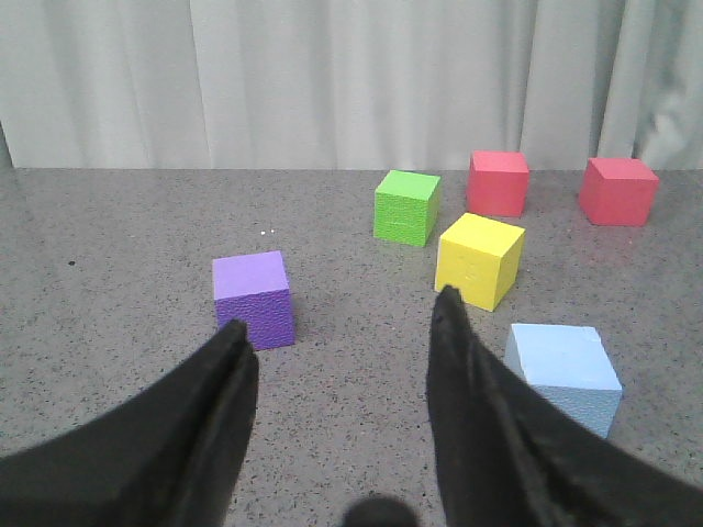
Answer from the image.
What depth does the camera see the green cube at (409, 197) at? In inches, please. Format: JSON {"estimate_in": 22.7}
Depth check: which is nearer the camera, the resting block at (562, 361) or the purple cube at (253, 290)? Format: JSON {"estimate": "resting block"}
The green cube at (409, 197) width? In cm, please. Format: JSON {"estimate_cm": 7.3}
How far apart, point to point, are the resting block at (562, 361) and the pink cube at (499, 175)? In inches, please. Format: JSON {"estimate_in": 12.1}
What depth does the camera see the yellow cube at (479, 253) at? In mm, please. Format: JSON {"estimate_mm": 481}
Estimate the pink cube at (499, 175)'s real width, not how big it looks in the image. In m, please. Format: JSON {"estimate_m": 0.067}
